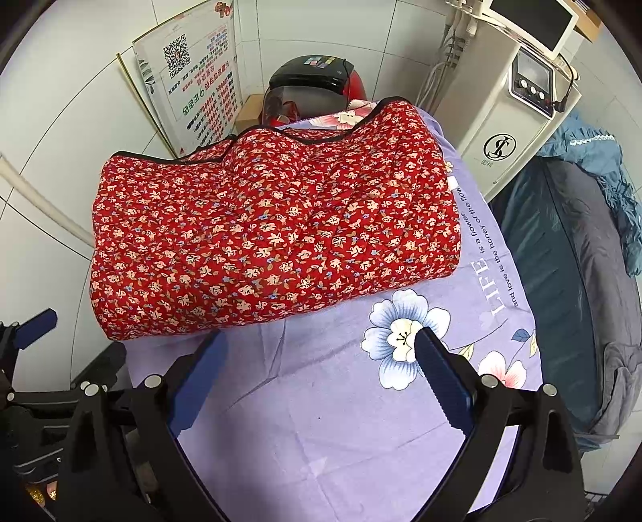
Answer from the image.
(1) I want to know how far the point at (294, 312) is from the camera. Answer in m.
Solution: 0.286
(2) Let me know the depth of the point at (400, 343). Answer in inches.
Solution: 13.7
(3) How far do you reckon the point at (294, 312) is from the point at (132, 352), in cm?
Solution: 31.0
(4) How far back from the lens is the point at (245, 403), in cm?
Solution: 30.2
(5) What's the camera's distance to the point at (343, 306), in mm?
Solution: 359
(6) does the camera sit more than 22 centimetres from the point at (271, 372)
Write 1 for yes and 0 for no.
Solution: 1
